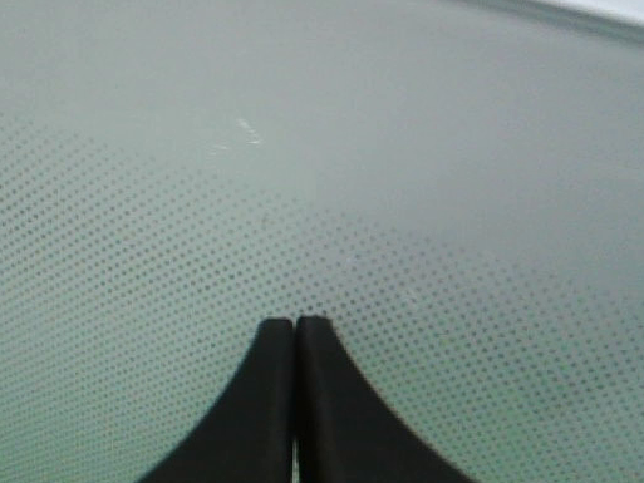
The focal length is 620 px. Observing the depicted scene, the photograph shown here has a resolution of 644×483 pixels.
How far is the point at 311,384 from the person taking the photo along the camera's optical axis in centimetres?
9.2

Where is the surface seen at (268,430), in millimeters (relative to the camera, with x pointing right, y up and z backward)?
(-7, -24, -80)

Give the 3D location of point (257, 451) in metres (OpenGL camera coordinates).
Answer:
(-0.008, -0.025, -0.075)

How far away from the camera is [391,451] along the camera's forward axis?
0.08 meters

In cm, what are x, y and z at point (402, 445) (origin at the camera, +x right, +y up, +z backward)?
(1.0, -2.5, -7.7)

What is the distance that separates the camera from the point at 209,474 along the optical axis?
0.231 feet

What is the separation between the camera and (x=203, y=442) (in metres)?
0.08

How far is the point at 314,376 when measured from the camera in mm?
93

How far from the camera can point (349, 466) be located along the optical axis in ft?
0.24

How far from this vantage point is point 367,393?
91 mm

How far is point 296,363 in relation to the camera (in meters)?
0.10

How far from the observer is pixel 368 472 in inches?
2.80
